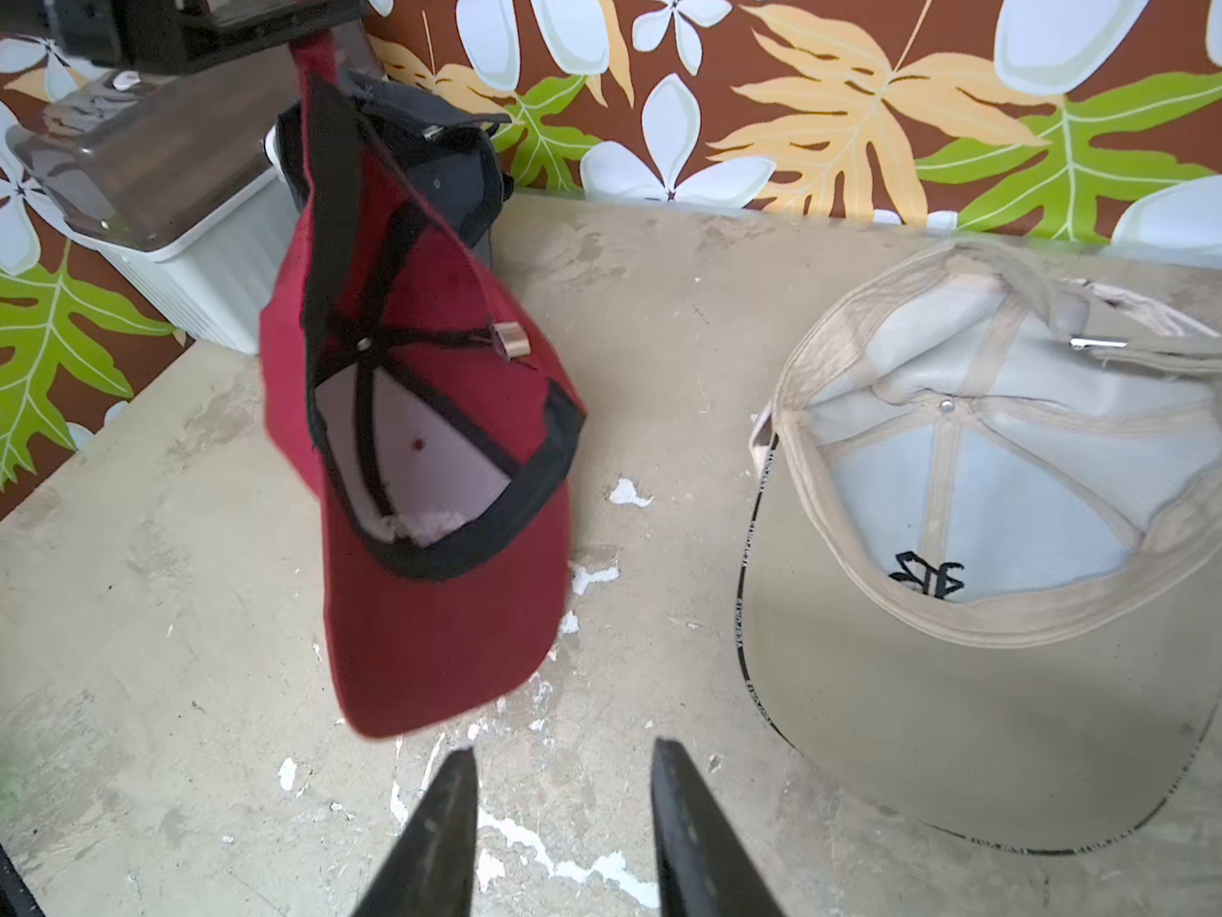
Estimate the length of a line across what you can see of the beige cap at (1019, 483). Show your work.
True size ≈ 26.3 cm
Edges: (898, 811), (1094, 282)
Apparent size = √((1094 - 898)² + (811 - 282)²) = 564 px
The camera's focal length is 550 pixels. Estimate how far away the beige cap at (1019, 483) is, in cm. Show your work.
Distance = focal length · true size / apparent size = 550 · 26.3 / 564 = 25.6 cm
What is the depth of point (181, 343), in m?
0.68
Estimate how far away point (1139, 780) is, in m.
0.20
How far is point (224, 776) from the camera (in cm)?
34.5
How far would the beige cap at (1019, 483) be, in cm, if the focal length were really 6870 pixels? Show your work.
Distance = focal length · true size / apparent size = 6870 · 26.3 / 564 = 320.4 cm
